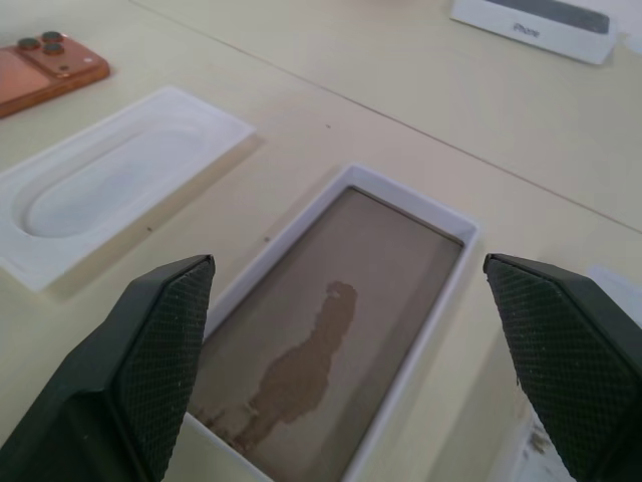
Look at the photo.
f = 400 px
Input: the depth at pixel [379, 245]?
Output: 9.0 in
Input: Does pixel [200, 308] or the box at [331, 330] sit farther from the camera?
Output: The box at [331, 330]
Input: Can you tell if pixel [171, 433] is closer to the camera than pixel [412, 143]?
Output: Yes
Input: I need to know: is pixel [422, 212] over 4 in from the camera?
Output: Yes
